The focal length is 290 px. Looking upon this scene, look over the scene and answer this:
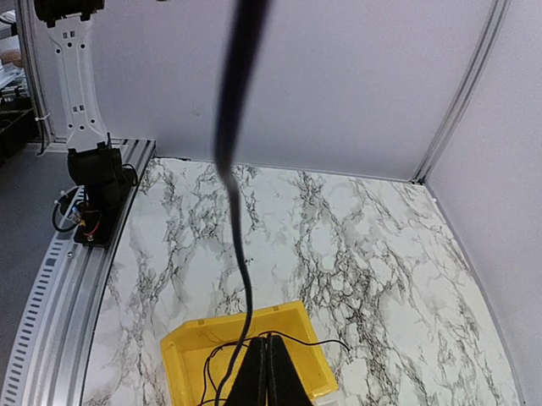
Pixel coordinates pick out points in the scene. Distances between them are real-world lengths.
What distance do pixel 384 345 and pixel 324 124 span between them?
1.604ft

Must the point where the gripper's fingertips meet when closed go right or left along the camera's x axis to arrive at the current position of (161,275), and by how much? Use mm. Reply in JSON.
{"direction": "left", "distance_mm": 157}

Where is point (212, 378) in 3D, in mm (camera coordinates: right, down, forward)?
(-64, 224, 317)

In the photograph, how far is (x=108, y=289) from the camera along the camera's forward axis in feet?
1.25

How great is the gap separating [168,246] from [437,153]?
705 mm

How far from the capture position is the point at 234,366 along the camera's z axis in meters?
0.33

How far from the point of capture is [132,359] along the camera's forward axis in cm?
31.5

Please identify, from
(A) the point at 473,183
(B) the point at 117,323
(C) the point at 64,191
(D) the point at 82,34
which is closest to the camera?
(D) the point at 82,34

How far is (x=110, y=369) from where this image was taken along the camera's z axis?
29.8 cm

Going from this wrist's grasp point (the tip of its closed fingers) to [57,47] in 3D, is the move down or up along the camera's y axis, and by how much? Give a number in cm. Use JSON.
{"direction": "up", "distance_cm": 24.6}

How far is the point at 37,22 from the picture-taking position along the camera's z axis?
40.9 cm

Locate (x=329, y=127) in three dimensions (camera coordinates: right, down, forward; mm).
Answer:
(154, -174, 666)

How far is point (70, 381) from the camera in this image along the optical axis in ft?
0.89

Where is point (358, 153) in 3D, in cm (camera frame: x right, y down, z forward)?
(24.5, -12.2, 72.2)

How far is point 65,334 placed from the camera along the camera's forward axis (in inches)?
12.38

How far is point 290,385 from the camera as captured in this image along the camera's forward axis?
0.06 m

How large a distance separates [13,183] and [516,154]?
1.08 m

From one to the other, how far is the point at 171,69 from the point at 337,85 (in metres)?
0.36

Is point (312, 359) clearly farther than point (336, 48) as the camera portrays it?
No

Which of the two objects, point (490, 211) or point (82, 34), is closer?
point (82, 34)

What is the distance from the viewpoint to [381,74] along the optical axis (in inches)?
22.56

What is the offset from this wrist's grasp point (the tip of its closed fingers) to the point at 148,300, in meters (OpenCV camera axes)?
(-0.167, 0.092, 0.289)

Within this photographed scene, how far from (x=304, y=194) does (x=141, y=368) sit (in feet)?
1.46

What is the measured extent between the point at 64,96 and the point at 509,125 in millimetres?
803

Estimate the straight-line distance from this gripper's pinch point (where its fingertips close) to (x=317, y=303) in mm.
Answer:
359

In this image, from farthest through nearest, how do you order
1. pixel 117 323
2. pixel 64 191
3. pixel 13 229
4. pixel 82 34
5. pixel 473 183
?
1. pixel 473 183
2. pixel 64 191
3. pixel 13 229
4. pixel 117 323
5. pixel 82 34
